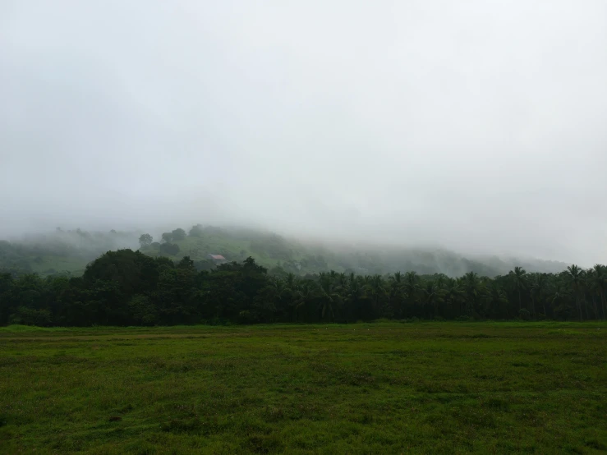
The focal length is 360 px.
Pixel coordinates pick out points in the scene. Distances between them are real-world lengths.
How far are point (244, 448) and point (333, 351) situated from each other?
18433mm

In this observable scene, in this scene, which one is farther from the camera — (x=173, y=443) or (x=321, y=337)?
(x=321, y=337)

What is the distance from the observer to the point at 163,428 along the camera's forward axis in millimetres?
11117

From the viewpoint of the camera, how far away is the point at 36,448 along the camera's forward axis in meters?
9.73

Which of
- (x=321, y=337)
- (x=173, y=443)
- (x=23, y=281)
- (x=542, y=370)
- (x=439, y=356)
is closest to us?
(x=173, y=443)

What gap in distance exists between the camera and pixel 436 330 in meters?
50.4

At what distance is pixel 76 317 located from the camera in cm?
6638

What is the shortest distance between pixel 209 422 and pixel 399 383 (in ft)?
29.8

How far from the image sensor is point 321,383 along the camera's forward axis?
16781 mm

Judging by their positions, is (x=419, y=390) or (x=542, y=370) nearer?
(x=419, y=390)

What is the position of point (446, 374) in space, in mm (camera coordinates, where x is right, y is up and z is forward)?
(7316, -7547, 18328)

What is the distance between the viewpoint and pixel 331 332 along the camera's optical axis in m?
49.3

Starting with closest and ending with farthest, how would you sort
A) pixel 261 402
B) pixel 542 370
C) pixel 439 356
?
pixel 261 402 < pixel 542 370 < pixel 439 356

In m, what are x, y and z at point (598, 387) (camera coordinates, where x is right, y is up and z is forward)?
(13.32, -7.22, 16.17)

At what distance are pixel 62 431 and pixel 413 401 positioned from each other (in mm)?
12147

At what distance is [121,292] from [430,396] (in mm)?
69422

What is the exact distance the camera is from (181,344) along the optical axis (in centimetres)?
3366

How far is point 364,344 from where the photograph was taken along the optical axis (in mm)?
32281

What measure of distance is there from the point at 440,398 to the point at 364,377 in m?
4.10

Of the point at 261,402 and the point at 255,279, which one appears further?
the point at 255,279

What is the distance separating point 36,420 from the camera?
11.9 metres

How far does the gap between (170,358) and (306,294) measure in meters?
56.6

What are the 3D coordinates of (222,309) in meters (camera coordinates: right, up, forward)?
(-16.75, -16.83, 73.75)
